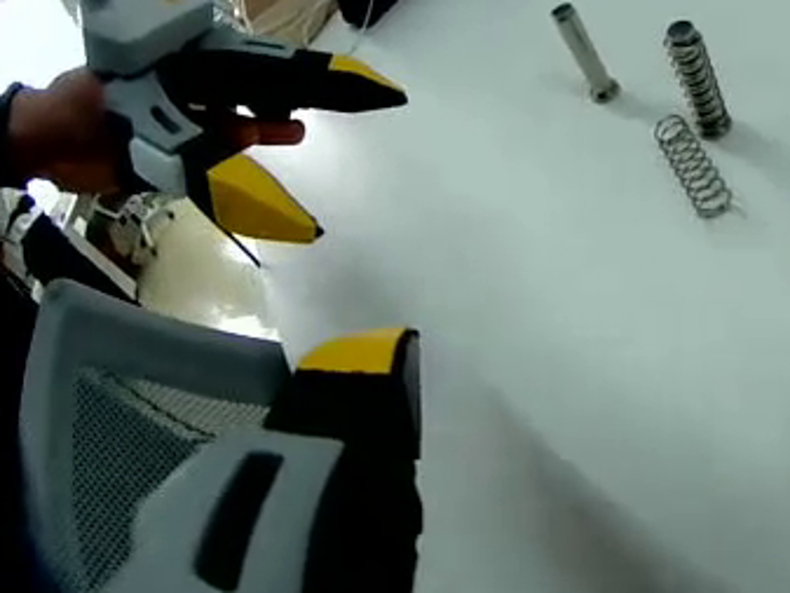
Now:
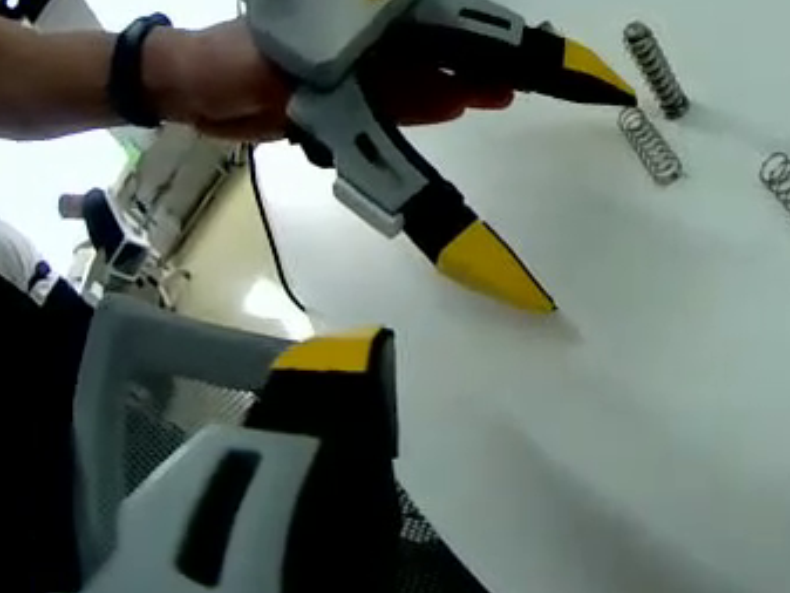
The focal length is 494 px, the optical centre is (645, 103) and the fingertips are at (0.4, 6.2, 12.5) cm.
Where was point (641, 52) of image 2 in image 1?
[685, 59]
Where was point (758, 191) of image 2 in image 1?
out of view
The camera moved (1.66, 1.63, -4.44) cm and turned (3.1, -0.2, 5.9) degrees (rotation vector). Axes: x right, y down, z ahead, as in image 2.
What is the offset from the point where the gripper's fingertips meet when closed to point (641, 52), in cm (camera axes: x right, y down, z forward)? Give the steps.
Same point in image 1: (685, 59)
Lens distortion: small
Without the rotation = (685, 59) rotated by (-3.1, 0.2, -5.9) degrees = (683, 82)
Shift in x = 683 − 641 = 42 px
Pixels from centre = 683 − 645 = 38 px
Depth = (focal length × move right − pixels from centre × move ahead) ÷ shift = (494 × 1.66 − 38 × (-4.44)) ÷ 42 = (820.04 − (-168.72)) ÷ 42 = 988.76 ÷ 42 = 23.5 cm
Right of the camera = (x − centre x) × depth ÷ focal length = (641 − 645) × 23.5 ÷ 494 = -0.2 cm
Down from the camera = (y − centre y) × depth ÷ focal length = (52 − 103) × 23.5 ÷ 494 = -2.4 cm
Offset = (right, down, depth) − fingertips = (-0.2, -2.4, 23.5) − (0.4, 6.2, 12.5) = (-0.6, -8.6, 11.0) cm
Would the fingertips close on that exact spot? no
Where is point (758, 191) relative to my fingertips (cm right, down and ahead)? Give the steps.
Same point in image 1: out of view, so can't triangulate
Estimated depth ≈ 21.0 cm
Right of the camera ≈ 5.0 cm
Down from the camera ≈ 3.9 cm
Offset = (right, down, depth) − fingertips = (5.0, 3.9, 21.0) − (0.4, 6.2, 12.5) = (4.6, -2.3, 8.5) cm
Would the fingertips close on that exact spot? no
